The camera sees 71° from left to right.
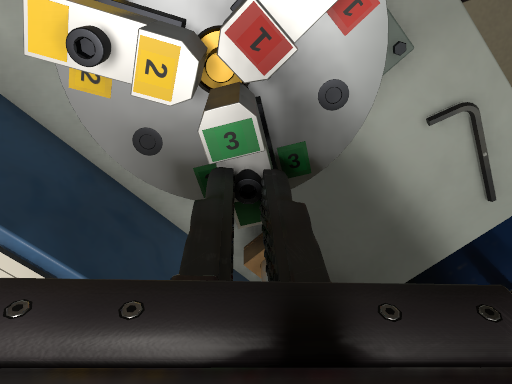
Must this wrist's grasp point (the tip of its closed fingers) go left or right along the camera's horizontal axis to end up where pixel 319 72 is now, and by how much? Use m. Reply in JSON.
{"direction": "right", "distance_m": 0.035}

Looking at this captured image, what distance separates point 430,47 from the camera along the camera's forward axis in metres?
0.242

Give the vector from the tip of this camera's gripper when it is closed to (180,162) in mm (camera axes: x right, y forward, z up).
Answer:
(-38, 35, 14)

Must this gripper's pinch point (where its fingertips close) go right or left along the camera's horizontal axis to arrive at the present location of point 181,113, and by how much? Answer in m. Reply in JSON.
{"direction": "left", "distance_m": 0.035}

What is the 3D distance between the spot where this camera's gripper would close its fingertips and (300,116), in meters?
0.053

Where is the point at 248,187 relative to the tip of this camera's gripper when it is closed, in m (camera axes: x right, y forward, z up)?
(0.001, -0.003, 0.000)

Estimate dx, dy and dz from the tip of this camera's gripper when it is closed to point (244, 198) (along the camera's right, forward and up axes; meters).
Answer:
(-0.001, -0.006, -0.005)

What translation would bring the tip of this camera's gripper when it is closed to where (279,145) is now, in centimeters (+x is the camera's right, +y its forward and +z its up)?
(1.7, 3.2, 2.3)

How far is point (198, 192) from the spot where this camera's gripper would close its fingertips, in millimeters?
54

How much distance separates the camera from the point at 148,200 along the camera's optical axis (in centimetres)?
29.3

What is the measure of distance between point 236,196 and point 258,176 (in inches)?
0.52

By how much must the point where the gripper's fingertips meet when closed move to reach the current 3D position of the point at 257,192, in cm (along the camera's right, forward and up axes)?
(0.5, -0.8, -0.2)

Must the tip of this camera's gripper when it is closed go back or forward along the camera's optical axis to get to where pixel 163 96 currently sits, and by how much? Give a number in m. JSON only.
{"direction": "back", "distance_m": 0.031}

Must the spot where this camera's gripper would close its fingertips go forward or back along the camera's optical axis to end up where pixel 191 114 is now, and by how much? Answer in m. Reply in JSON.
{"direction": "forward", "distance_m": 0.022}

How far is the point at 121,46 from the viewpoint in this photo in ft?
0.451

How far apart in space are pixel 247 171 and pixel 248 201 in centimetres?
1.3

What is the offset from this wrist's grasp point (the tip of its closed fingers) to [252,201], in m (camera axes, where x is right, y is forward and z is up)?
(0.002, -0.005, -0.006)

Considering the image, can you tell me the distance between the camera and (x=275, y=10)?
133 mm

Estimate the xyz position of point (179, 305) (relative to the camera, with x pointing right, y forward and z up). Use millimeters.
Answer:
(-15, 70, -22)
